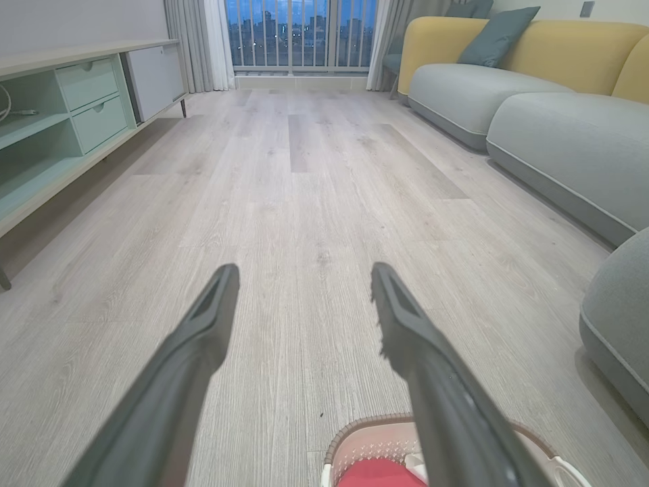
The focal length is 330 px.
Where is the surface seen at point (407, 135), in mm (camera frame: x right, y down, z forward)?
(541, -712, 2171)

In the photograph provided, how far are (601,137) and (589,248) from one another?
37.5 centimetres

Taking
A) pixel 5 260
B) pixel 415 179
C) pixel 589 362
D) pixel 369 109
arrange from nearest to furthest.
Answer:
pixel 589 362 < pixel 5 260 < pixel 415 179 < pixel 369 109

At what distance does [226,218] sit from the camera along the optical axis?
120.6 cm

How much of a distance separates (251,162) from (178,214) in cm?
59.2

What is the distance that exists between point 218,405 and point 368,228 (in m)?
0.752

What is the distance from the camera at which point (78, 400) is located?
2.024 feet

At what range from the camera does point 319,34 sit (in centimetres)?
355.9

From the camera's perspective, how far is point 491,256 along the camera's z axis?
3.468ft

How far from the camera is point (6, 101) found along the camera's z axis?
93.7cm

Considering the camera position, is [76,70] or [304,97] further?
[304,97]

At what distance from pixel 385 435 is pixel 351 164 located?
1.426 m

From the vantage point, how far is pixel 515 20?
2.272 metres

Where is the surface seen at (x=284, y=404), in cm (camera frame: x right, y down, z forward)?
(-7.7, 30.7, 63.6)

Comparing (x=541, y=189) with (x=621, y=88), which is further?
(x=621, y=88)

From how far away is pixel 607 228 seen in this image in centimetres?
108.7

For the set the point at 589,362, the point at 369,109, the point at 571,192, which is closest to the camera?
the point at 589,362

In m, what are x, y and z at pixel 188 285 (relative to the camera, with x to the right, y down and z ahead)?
(-0.373, 0.116, 0.896)

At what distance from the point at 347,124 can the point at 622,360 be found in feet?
6.994

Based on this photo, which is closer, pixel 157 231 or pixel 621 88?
pixel 157 231

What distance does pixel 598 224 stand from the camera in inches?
44.13

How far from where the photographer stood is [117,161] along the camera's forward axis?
1.652 metres

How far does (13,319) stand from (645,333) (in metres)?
1.323
